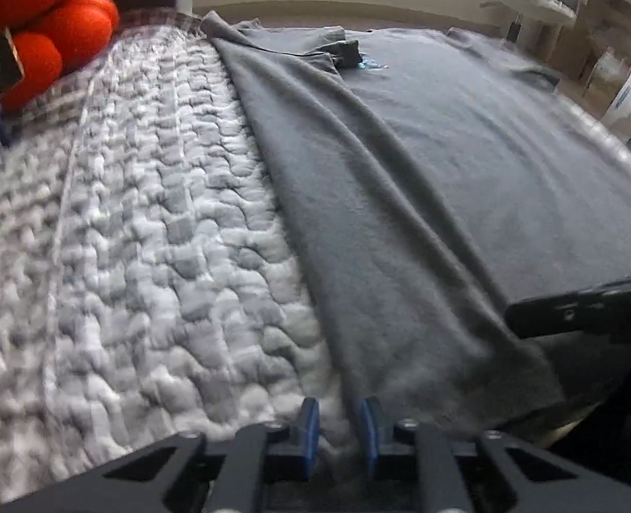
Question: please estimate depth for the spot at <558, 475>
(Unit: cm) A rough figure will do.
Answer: 6 cm

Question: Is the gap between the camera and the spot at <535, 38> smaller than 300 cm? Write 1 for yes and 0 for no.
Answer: 1

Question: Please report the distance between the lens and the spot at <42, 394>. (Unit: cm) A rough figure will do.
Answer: 16 cm

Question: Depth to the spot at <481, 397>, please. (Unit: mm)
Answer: 166 mm

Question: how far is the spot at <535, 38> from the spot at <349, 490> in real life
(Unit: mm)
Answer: 2641 mm

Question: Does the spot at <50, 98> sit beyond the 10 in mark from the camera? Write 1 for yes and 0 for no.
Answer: 1

